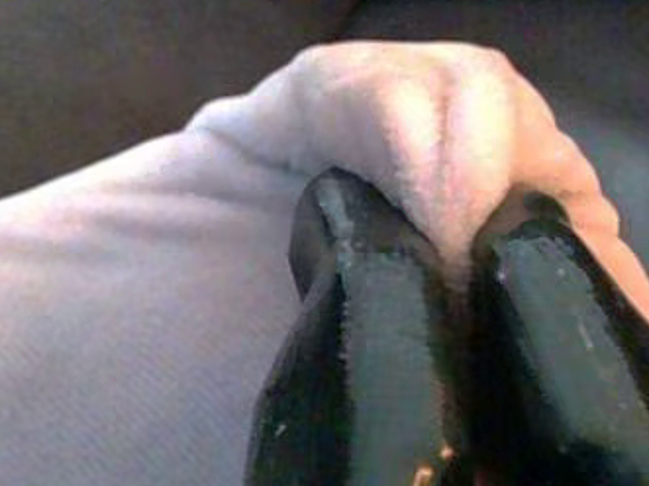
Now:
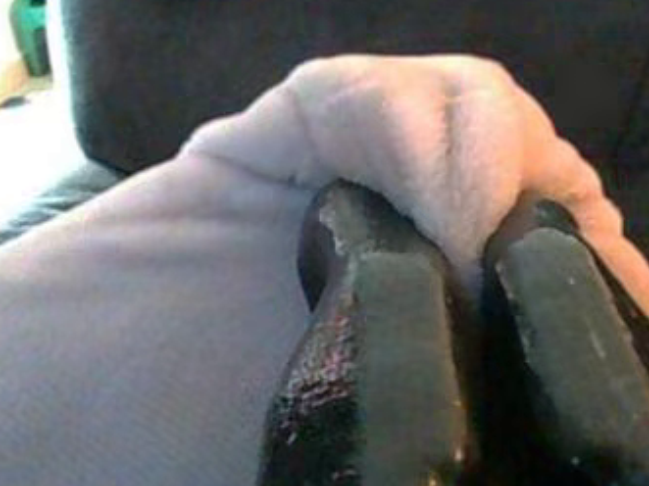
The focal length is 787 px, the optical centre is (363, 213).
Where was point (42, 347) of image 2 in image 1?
moved
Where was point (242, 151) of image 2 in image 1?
moved
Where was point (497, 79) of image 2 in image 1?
on the gripper
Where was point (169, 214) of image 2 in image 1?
moved
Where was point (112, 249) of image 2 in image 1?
moved
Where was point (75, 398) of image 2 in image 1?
moved
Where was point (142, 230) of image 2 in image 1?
moved
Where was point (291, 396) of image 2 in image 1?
on the gripper
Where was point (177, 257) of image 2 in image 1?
moved
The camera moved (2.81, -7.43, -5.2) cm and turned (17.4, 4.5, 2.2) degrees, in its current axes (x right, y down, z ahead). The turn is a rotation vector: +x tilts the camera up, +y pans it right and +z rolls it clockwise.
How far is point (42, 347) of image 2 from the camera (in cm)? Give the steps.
In image 1: it moved, so can't triangulate
Depth by eye ≈ 10.5 cm
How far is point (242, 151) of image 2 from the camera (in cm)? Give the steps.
In image 1: it moved, so can't triangulate
Depth by eye ≈ 11.1 cm
